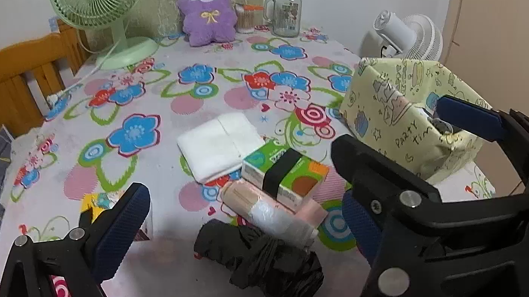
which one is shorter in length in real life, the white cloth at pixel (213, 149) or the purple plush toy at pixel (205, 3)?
the white cloth

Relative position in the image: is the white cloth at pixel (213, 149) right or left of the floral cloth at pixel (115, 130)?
right

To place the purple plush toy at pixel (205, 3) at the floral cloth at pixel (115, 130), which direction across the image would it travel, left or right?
left

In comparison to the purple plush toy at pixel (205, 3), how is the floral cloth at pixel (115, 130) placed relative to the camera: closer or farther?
closer

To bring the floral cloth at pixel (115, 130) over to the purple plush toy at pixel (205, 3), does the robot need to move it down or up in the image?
up

